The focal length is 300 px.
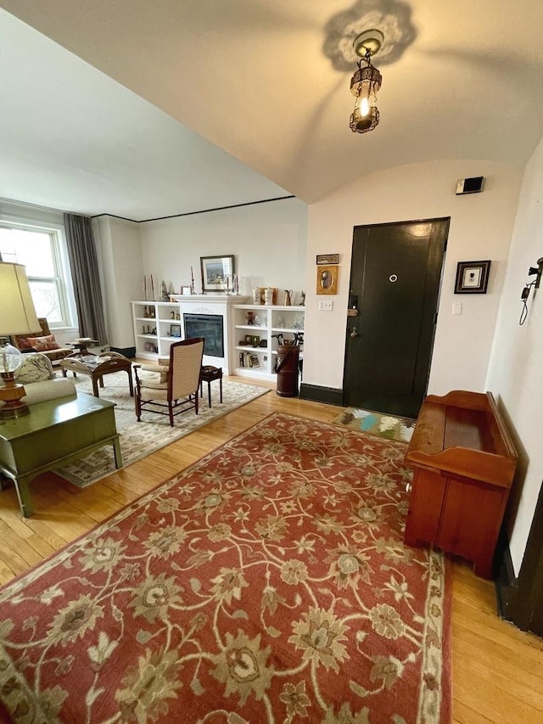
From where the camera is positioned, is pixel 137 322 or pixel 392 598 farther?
pixel 137 322

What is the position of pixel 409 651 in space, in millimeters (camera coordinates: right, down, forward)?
(529, 1109, 1144)

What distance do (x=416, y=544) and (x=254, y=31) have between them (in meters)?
2.64

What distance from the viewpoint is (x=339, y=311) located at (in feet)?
11.4

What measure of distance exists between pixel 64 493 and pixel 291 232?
4222mm

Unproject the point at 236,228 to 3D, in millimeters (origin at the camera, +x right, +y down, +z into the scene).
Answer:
(-597, -2257, 5055)

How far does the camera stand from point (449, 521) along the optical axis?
4.95 ft

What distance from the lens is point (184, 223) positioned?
18.4 ft

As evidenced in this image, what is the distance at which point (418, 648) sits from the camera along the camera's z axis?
3.79 ft

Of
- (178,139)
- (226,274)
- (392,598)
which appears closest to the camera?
(392,598)

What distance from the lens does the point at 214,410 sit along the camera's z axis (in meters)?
3.49

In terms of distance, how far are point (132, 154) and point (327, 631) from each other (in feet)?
13.3

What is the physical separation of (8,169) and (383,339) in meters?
4.76

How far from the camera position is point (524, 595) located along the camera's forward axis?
120cm

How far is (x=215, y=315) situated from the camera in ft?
16.3

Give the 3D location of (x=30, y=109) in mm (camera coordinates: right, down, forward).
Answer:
(-1863, -1959, 2311)

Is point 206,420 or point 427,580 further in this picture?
point 206,420

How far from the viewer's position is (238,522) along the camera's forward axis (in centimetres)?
178

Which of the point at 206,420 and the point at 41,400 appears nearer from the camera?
the point at 41,400

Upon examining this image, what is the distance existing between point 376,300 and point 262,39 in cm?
235

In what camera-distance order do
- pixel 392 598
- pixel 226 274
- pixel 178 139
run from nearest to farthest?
pixel 392 598 < pixel 178 139 < pixel 226 274

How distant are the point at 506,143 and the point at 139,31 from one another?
2.51 m

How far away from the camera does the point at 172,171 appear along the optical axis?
3.47 meters
